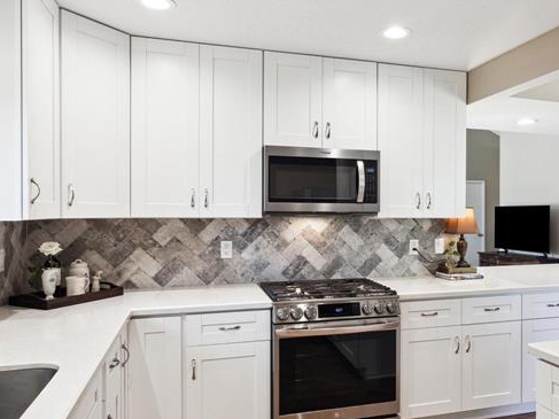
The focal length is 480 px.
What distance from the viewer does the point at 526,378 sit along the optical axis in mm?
3101

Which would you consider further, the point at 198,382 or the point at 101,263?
the point at 101,263

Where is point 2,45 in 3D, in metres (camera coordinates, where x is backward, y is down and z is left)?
(-2.06, -0.65, 1.08)

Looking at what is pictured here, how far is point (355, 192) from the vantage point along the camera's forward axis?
10.3 ft

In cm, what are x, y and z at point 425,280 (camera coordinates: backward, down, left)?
(-342, 52, -107)

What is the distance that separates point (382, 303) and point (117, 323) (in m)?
1.44

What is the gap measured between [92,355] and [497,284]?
2.59 meters

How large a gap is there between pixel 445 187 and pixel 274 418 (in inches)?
76.9

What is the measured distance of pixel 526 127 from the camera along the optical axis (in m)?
4.78

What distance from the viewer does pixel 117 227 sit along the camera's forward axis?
319cm

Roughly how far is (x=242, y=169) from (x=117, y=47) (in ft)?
3.21

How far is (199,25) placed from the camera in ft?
9.11

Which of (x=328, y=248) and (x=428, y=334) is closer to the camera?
(x=428, y=334)

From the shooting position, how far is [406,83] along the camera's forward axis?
3.35m

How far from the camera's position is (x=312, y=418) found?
2.73 meters

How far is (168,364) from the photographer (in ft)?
8.62

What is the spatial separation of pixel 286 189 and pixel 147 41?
3.92 ft

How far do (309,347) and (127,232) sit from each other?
1.38 meters

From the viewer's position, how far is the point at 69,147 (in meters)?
2.59

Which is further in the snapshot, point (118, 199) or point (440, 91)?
point (440, 91)

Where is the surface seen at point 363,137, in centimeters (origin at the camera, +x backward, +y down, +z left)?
(-327, -49, -58)
